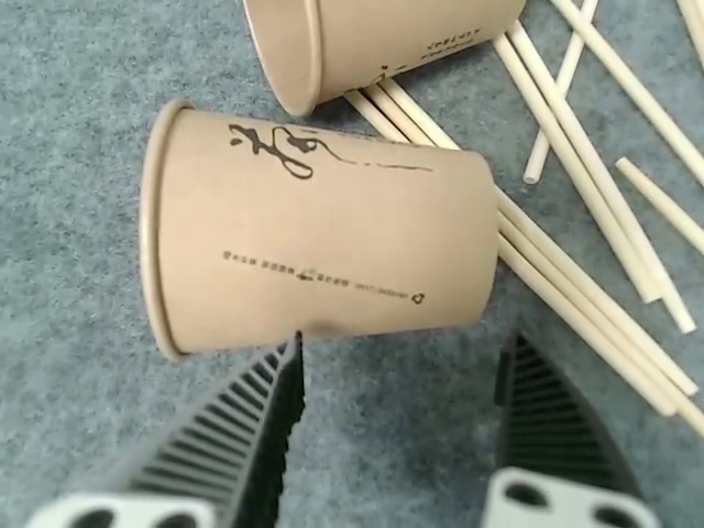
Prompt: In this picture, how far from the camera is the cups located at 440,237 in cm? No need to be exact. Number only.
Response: 13

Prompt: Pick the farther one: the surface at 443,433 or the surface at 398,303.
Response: surface at 443,433

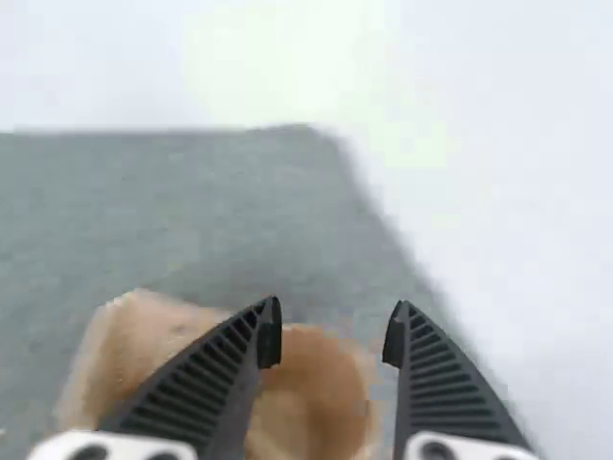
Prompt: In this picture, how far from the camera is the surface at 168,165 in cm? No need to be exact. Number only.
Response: 50

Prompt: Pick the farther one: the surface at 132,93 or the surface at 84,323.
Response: surface at 132,93

